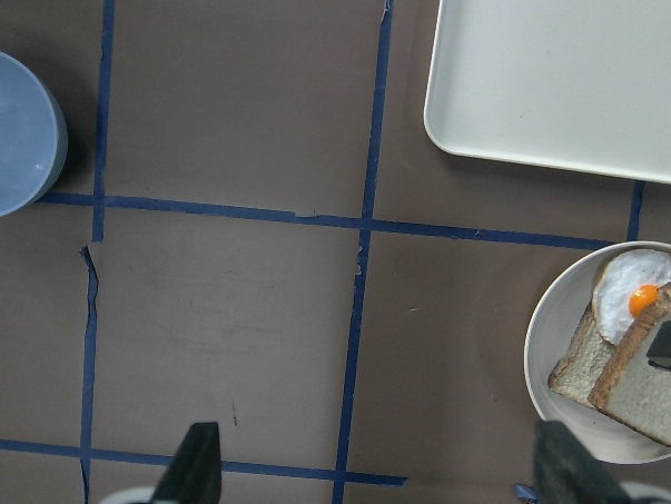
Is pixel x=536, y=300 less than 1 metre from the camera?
Yes

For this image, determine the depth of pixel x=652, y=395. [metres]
I'd say 0.449 metres.

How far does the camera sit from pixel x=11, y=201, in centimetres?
It's roughly 43.2 centimetres from the lens.

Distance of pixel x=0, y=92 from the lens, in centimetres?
That's 44.0 centimetres.

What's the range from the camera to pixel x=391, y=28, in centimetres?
Somewhere near 44.9 centimetres.

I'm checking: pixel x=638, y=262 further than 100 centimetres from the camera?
No

